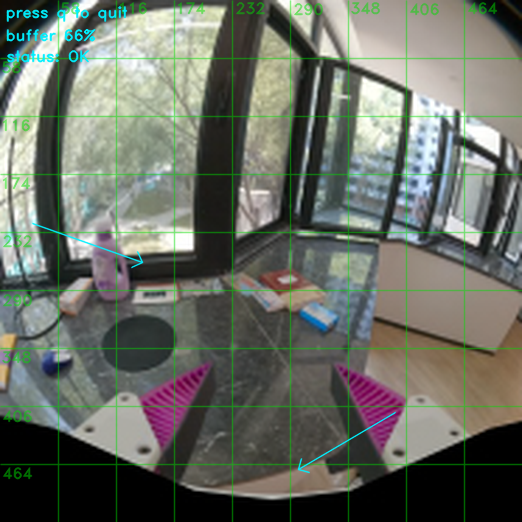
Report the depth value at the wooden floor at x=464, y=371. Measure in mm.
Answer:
1500 mm
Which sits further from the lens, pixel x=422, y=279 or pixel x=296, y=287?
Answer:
pixel x=422, y=279
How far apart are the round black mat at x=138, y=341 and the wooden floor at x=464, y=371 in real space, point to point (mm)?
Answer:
2550 mm
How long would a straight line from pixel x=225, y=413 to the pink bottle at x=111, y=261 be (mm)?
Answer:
559 mm
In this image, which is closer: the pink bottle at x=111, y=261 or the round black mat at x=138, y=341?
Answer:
the round black mat
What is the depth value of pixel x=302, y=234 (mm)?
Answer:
1497 mm
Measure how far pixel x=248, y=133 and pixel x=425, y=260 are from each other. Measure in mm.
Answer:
1758 mm
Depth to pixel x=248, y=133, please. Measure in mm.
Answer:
928 mm
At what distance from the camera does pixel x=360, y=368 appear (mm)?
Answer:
559 mm
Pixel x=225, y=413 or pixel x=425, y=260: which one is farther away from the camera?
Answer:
pixel x=425, y=260
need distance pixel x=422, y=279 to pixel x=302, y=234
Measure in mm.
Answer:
1260 mm
